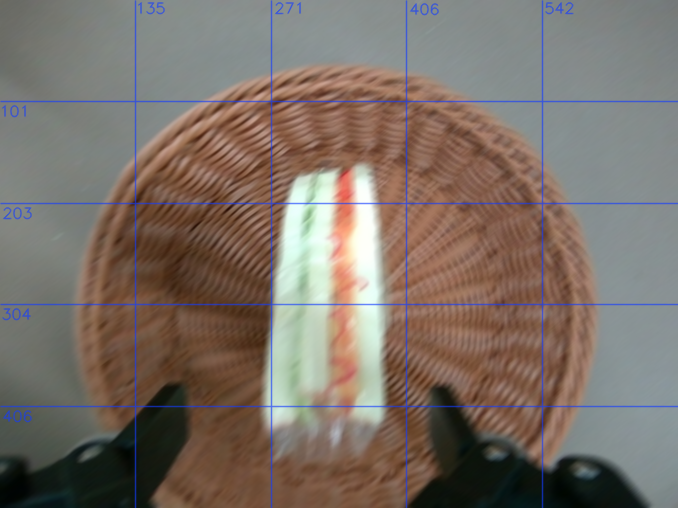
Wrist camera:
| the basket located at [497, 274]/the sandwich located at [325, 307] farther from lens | The basket |
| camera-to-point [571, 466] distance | 97 mm |
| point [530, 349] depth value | 256 mm |
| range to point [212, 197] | 255 mm |
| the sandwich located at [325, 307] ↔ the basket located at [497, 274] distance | 143 mm |
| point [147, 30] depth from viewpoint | 261 mm |
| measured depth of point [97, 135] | 266 mm |
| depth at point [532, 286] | 252 mm |
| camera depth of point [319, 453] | 168 mm |
